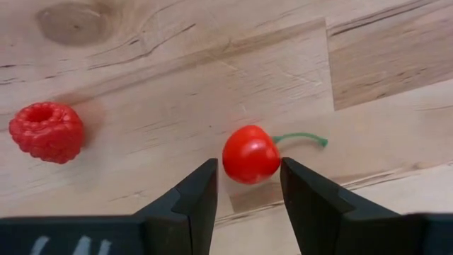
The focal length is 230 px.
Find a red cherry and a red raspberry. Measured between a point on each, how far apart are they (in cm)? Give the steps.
Red cherry: at (250, 154), depth ≈ 10.3 cm
Red raspberry: at (47, 132), depth ≈ 8.6 cm
Offset across the image ≈ 7.9 cm
Depth offset = 10.3 - 8.6 = 1.7 cm
Total distance = sqrt(offset across the image^2 + depth offset^2) = sqrt(7.9^2 + 1.7^2) = 8.1 cm
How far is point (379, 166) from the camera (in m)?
0.128
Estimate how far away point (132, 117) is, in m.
0.106
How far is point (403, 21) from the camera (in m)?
0.103
